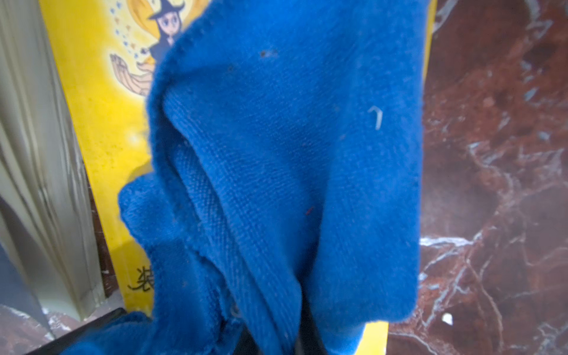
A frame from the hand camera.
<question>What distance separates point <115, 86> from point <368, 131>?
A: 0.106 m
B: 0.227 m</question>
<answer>A</answer>
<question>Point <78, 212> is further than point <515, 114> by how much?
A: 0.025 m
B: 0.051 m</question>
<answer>A</answer>
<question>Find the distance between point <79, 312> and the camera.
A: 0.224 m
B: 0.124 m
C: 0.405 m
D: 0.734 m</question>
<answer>B</answer>
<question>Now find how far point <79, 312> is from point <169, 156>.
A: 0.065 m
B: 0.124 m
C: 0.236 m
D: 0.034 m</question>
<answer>B</answer>
